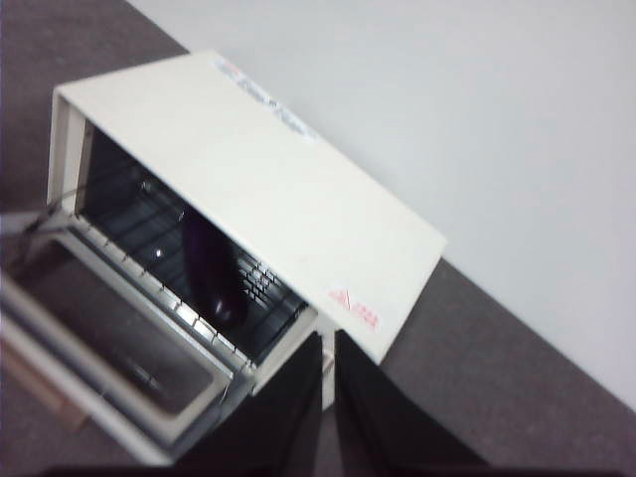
- Q: distance between the point at 532,46 and the point at 608,361, in cm? No need to be exact. Tell me briefly.
- Approximately 53 cm.
- Is the point at 608,361 more in the foreground than the point at 341,228? Return a boolean.
- false
- Tell me how far into the scene the point at 14,59 sits, measured from the camera. Measure in cm. No need to be exact. Tell me briefly.
- Approximately 66 cm.
